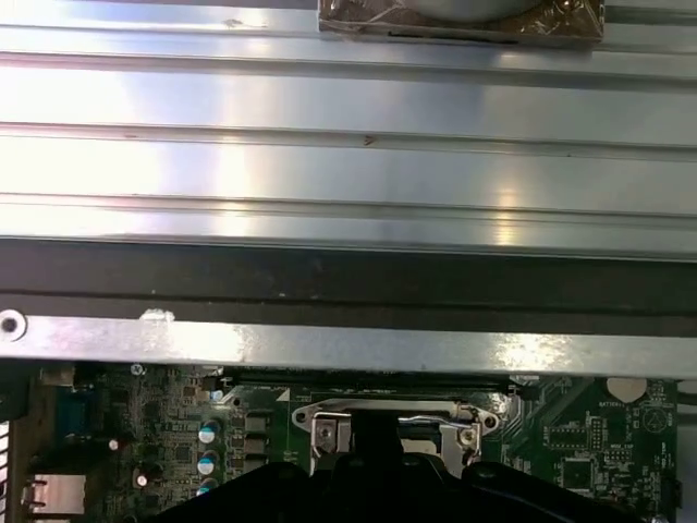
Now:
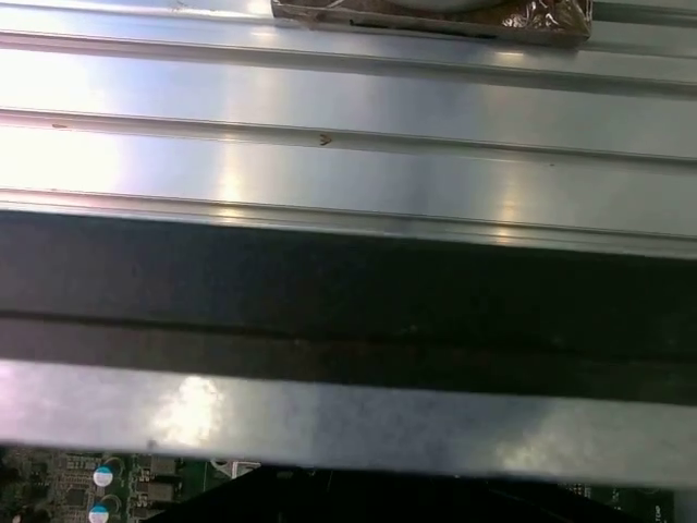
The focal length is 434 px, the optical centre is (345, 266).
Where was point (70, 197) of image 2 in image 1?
[146, 201]
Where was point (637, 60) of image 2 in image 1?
[645, 58]
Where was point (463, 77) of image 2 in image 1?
[488, 80]
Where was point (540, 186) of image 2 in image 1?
[558, 177]
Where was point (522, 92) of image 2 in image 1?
[541, 91]
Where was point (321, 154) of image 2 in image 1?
[364, 153]
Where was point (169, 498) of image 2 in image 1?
[261, 451]
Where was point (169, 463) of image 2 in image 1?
[259, 423]
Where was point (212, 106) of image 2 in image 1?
[267, 114]
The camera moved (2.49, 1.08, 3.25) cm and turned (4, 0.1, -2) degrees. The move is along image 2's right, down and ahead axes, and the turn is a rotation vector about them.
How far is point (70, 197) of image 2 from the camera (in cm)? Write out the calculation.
Match in image 1: (146, 201)
Lens distortion: small
With the camera's turn undone = (146, 201) rotated by (-4, -0.1, 2) degrees = (149, 225)
Shift in x = 149 - 70 = 79 px
Pixels from centre = 149 - 345 = -196 px
Depth = (focal length * move right - pixels from centre * move ahead) / shift = (434 * 2.49 - (-196) * 3.25) / 79 = (1080.66 - (-637)) / 79 = 1717.66 / 79 = 21.7 cm
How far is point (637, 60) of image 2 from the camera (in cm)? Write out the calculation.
Match in image 1: (645, 58)
Lens distortion: small
With the camera's turn undone = (645, 58) rotated by (-4, -0.1, 2) degrees = (641, 104)
Shift in y = 104 - 60 = 44 px
Pixels from centre = 104 - 266 = -162 px
Depth = (focal length * move down - pixels from centre * move ahead) / shift = (434 * 1.08 - (-162) * 3.25) / 44 = (468.72 - (-526.5)) / 44 = 995.22 / 44 = 22.6 cm
